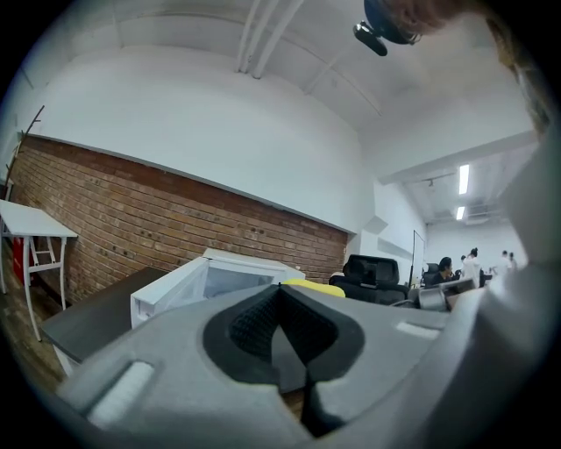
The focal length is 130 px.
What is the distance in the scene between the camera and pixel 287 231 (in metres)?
1.14

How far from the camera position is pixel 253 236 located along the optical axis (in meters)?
1.00

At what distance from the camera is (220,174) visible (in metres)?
0.81

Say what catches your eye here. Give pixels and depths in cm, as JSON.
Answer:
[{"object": "microwave", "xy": [210, 280], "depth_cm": 63.5}]

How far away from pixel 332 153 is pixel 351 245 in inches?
42.37

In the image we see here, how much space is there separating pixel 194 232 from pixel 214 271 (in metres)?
0.35

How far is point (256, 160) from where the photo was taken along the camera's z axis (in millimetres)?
926

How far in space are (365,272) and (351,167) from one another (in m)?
1.33

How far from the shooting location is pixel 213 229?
0.88 metres

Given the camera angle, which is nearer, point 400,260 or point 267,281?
point 267,281

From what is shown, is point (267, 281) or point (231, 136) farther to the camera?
point (231, 136)

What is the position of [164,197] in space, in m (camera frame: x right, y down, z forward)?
(-0.804, -0.176, 0.736)

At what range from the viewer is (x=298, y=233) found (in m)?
1.19

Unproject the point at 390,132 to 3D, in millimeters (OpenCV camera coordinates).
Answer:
(1430, -1177, 1224)

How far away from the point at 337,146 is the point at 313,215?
982 mm

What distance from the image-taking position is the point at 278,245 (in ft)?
3.56

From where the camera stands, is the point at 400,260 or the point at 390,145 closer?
the point at 390,145

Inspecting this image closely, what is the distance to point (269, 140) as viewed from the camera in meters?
0.99
